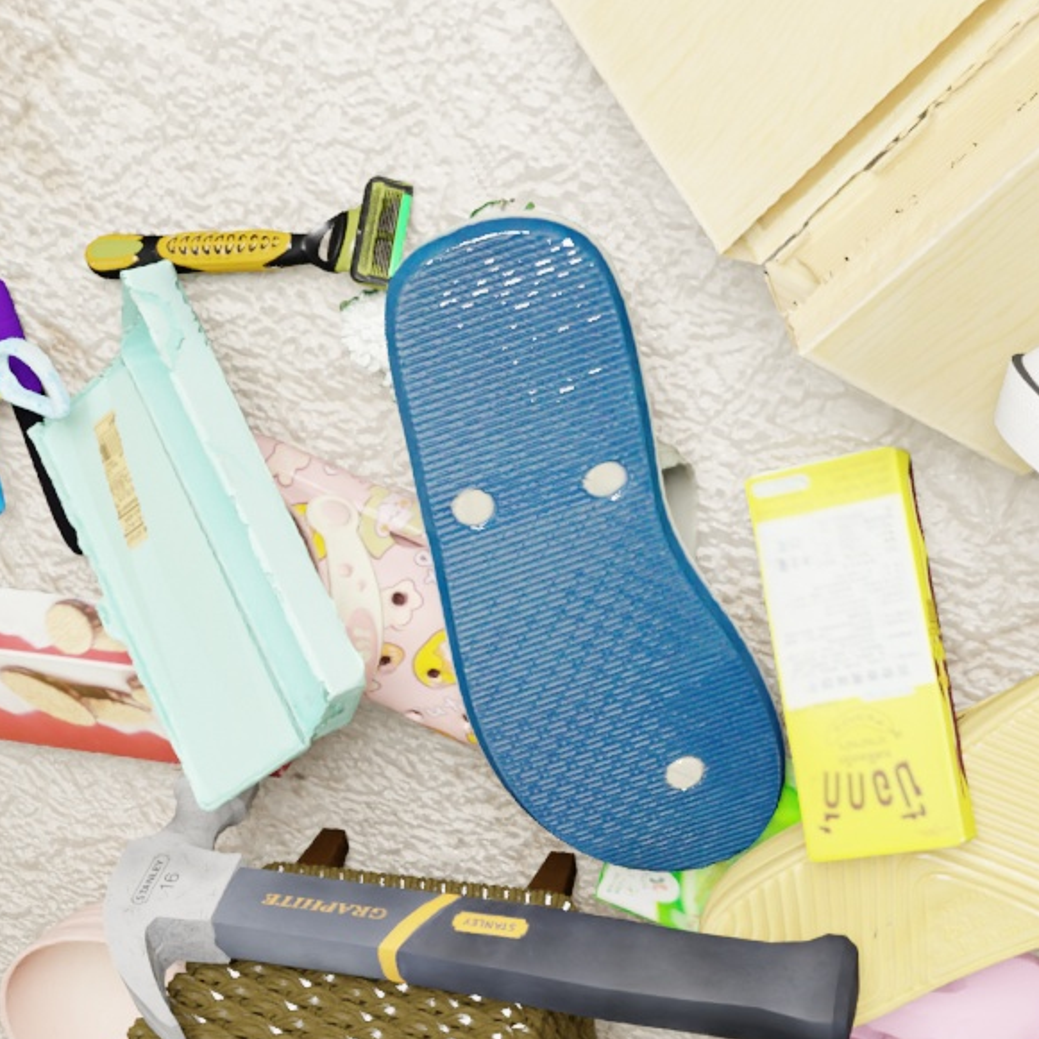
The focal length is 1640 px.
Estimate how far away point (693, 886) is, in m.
0.715
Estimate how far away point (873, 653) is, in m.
0.606
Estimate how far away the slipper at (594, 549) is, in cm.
63.5
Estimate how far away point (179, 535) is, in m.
0.626
